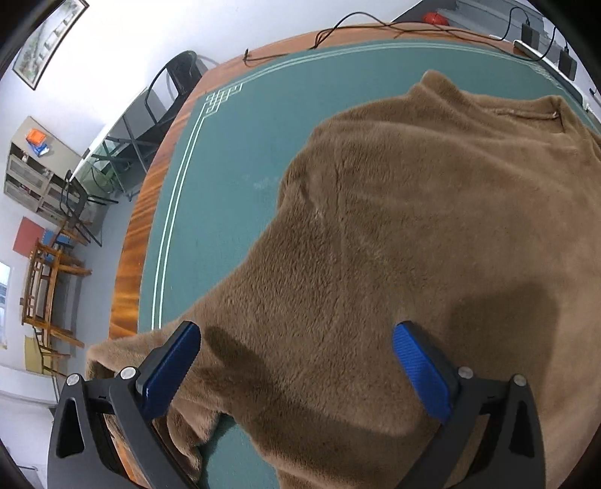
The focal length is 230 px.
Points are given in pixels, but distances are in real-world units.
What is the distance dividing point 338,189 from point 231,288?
79 millimetres

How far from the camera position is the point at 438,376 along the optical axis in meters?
0.06

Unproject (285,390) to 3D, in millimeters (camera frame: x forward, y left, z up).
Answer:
(102, 5, -66)

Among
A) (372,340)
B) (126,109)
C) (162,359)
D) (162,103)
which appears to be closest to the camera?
(162,359)

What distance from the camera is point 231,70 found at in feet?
1.15

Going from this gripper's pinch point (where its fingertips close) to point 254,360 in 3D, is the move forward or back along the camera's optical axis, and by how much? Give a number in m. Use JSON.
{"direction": "back", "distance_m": 0.023}

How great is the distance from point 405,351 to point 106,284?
2.30m

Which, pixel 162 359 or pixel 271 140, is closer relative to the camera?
pixel 162 359

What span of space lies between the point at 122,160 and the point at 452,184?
9.074 feet

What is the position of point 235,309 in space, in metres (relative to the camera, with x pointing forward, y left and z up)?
(0.115, 0.031, -0.027)

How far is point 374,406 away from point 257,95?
34.5 cm

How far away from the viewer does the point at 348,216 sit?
119 mm

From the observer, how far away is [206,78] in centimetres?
39.2

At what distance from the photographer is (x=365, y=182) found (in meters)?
0.12

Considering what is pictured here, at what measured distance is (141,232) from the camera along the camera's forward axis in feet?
0.79

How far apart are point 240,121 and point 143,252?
0.19 meters

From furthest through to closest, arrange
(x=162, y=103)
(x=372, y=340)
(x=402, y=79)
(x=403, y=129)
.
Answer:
(x=162, y=103) > (x=402, y=79) > (x=403, y=129) > (x=372, y=340)

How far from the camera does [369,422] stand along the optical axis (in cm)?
8.6

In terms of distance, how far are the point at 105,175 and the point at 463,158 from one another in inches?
123.42

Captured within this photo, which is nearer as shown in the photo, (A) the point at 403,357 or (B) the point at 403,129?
(A) the point at 403,357

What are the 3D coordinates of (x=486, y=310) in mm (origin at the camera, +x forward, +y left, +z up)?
(85, -96, -26)

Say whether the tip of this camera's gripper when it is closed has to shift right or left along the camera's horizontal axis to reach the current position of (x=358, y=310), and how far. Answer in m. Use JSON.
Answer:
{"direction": "right", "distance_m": 0.030}

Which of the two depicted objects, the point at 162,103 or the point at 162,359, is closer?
the point at 162,359

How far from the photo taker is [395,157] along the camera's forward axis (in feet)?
0.40

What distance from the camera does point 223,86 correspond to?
0.32m

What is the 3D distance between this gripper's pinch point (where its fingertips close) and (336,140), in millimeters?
113

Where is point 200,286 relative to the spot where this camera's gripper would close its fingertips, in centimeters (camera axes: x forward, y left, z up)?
(4.5, 7.8, 1.1)
